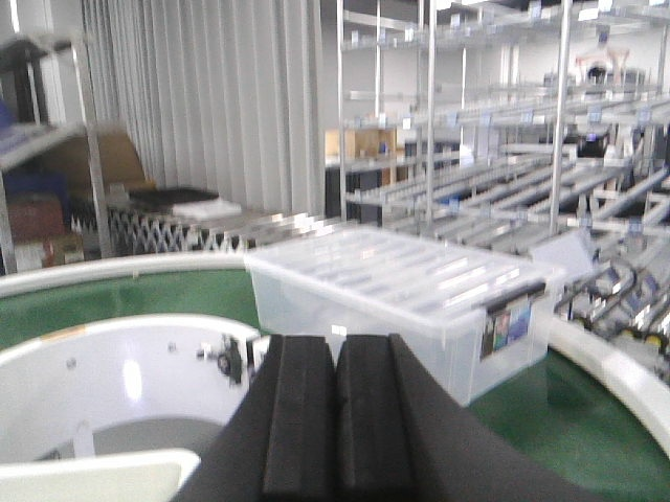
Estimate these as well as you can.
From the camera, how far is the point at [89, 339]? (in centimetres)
Somewhere near 86.1 centimetres.
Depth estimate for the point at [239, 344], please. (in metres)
0.843 metres.
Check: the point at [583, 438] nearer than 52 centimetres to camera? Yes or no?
No.
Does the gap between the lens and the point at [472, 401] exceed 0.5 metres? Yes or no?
Yes.
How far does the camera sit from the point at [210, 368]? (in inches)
The camera is 33.4 inches from the point at [210, 368].
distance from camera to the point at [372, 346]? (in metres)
0.111 metres, roughly.
